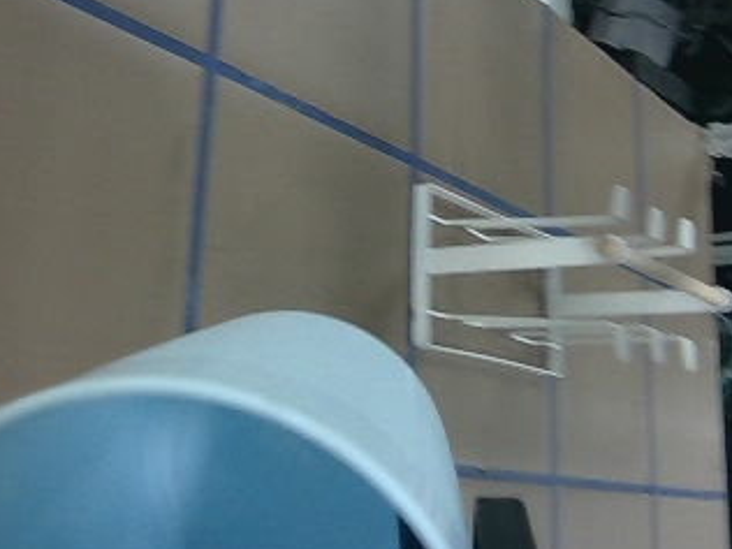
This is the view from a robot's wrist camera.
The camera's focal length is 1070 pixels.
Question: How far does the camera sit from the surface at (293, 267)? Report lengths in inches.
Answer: I'd estimate 29 inches.

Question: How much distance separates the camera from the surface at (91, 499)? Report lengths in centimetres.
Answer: Roughly 19 centimetres.

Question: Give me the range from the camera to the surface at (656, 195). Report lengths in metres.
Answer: It's about 1.30 metres away.

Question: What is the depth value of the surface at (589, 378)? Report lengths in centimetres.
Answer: It's about 110 centimetres away.

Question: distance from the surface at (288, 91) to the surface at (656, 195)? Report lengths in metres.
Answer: 0.69 metres or so.

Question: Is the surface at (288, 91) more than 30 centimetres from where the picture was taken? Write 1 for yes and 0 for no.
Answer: 1

